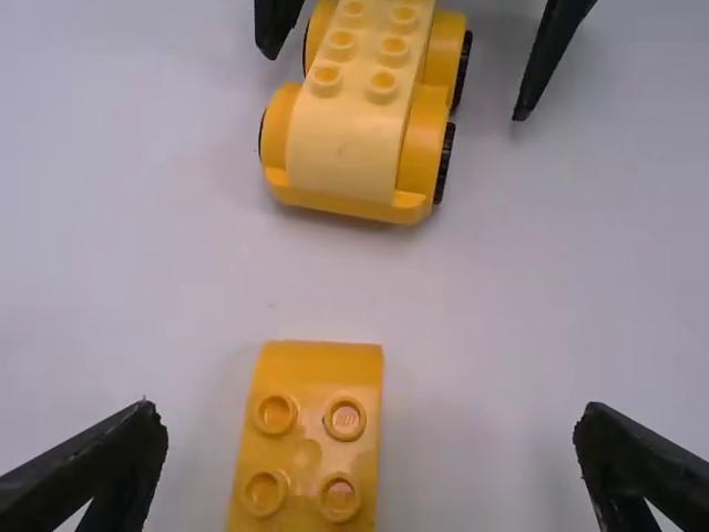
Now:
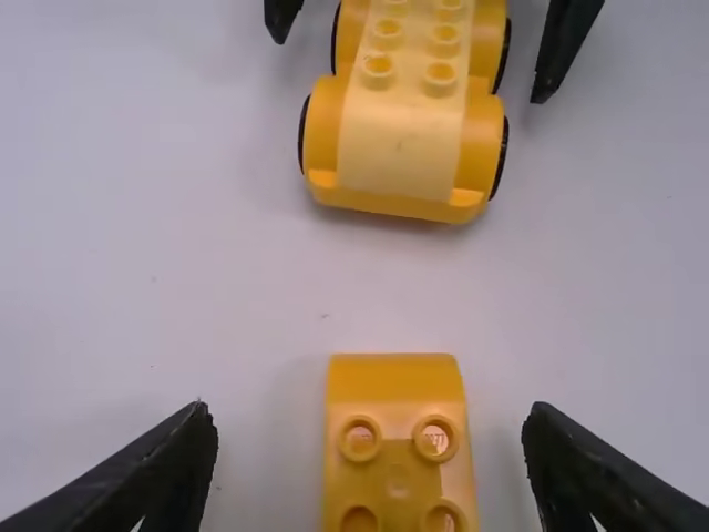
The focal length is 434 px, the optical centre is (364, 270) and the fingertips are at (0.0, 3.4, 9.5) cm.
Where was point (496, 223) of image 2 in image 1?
[449, 225]
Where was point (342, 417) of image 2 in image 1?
[262, 394]
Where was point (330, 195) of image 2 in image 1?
[287, 194]
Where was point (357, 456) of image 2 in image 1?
[270, 428]
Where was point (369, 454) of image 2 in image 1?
[282, 428]
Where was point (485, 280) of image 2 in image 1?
[432, 279]
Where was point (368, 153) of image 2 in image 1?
[314, 156]
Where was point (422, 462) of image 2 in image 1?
[331, 438]
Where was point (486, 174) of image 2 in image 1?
[427, 178]
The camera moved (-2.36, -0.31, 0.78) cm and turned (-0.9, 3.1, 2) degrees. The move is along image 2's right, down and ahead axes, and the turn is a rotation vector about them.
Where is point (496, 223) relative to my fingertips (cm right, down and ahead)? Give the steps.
In image 1: (449, 225)
Lens distortion: small
With the camera's turn undone = (449, 225) rotated by (0.9, -3.1, -2) degrees = (423, 216)
Shift in x = 423 - 496 = -73 px
Pixels from centre = 423 - 364 = 59 px
Depth = (focal length * move right - pixels from centre * move ahead) / shift = (434 * (-2.36) - 59 * 0.78) / (-73) = (-1024.24 - 46.02) / (-73) = -1070.26 / (-73) = 14.7 cm
Right of the camera = (x - centre x) * depth / focal length = (496 - 364) * 14.7 / 434 = 4.5 cm
Down from the camera = (y - centre y) * depth / focal length = (223 - 270) * 14.7 / 434 = -1.6 cm
Offset = (right, down, depth) - fingertips = (4.5, -1.6, 14.7) - (0.0, 3.4, 9.5) = (4.5, -5.0, 5.2) cm
Between the fingers? no
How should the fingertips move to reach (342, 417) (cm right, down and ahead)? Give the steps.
In image 1: (262, 394)
Lens distortion: small
With the camera's turn undone = (262, 394) rotated by (0.9, -3.1, -2) degrees = (242, 392)
Shift in x = 242 - 342 = -100 px
Pixels from centre = 242 - 364 = -122 px
Depth = (focal length * move right - pixels from centre * move ahead) / shift = (434 * (-2.36) - (-122) * 0.78) / (-100) = (-1024.24 - (-95.16)) / (-100) = -929.08 / (-100) = 9.3 cm
Right of the camera = (x - centre x) * depth / focal length = (342 - 364) * 9.3 / 434 = -0.5 cm
Down from the camera = (y - centre y) * depth / focal length = (417 - 270) * 9.3 / 434 = 3.2 cm
Offset = (right, down, depth) - fingertips = (-0.5, 3.2, 9.3) - (0.0, 3.4, 9.5) = (-0.5, -0.2, -0.2) cm
Between the fingers? yes
